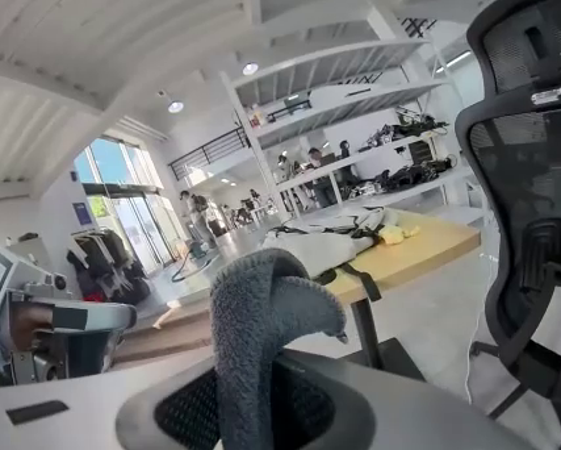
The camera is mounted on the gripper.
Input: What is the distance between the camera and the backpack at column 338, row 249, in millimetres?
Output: 522 mm
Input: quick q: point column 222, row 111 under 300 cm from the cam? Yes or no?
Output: No
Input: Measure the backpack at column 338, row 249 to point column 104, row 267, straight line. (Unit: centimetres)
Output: 353.0 cm
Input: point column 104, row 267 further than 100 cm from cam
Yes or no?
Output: Yes
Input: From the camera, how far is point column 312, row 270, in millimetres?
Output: 505 mm
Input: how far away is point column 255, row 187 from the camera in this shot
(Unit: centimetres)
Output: 724.7 cm
